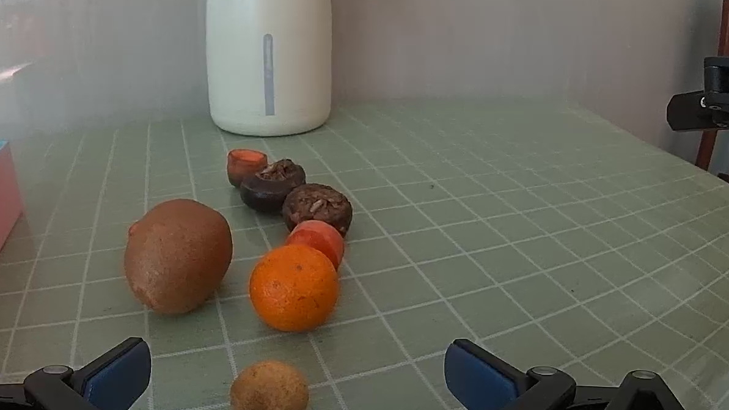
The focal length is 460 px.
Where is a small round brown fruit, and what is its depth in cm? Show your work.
Position in the image: (269, 393)
Endpoints: (230, 395), (308, 395)
Apparent span = 308 - 230 = 78 px
Physical span ≈ 2.7 cm
Distance from the camera = focal length · physical span / apparent span = 460 · 2.7 / 78 = 15.9 cm
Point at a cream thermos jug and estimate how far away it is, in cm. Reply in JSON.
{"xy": [269, 16], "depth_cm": 37.8}
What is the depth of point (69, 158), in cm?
40.2
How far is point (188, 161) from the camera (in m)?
0.385
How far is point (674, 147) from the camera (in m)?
0.796
